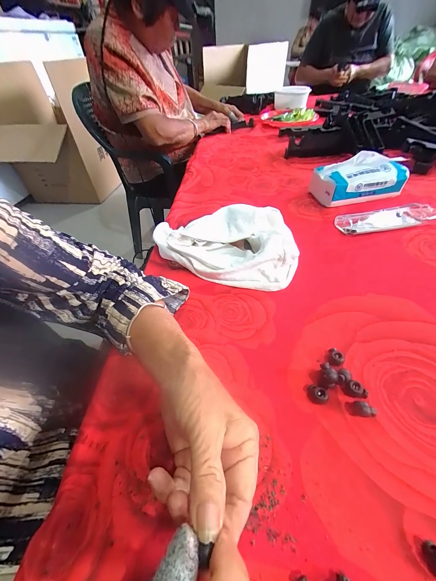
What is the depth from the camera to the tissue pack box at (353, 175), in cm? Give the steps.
Opposite edges: (308, 186), (408, 169)
Physical span across the view ≈ 20.6 cm
Span in the image = sqrt((408 - 308)^2 + (186 - 169)^2) = 101 px
Focal length ≈ 240 px
Depth = focal length * physical span / span in the image = 240 * 20.6 / 101 = 49.0 cm
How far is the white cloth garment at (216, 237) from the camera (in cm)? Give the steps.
Opposite edges: (153, 233), (299, 253)
Physical span across the view ≈ 23.7 cm
Span in the image = sqrt((299 - 153)^2 + (253 - 233)^2) = 147 px
Depth = focal length * physical span / span in the image = 240 * 23.7 / 147 = 38.7 cm
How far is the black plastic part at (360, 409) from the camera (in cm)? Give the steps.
Opposite edges: (345, 406), (375, 410)
Physical span across the view ≈ 2.8 cm
Span in the image = sqrt((375 - 345)^2 + (410 - 406)^2) = 30 px
Depth = focal length * physical span / span in the image = 240 * 2.8 / 30 = 22.4 cm
